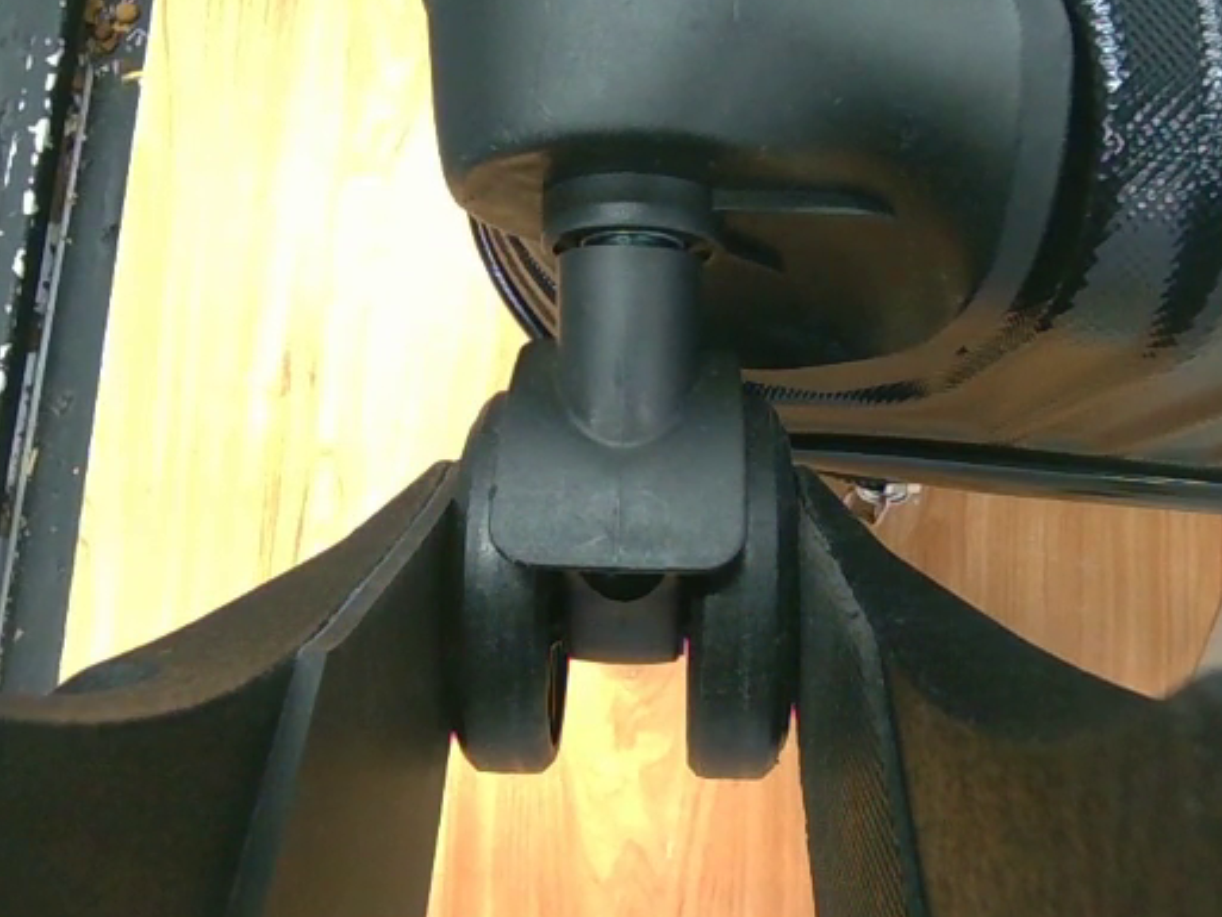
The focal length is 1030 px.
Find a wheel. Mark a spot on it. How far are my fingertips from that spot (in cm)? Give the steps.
Where the fingertips would meet: pixel (625, 491), depth ≈ 14.9 cm
Wheel: pixel (510, 599), depth ≈ 11.5 cm
Ahead = object depth - fingertip depth = 11.5 - 14.9 = -3.4 cm
Right of the fingertips ≈ -1.2 cm
Down from the fingertips ≈ 0.8 cm
Total distance = sqrt(ahead^2 + right^2 + down^2) = sqrt((-3.4)^2 + (-1.2)^2 + 0.8^2) = 3.7 cm
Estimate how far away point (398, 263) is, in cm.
32.7
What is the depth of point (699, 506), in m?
0.113
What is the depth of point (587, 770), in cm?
30.4
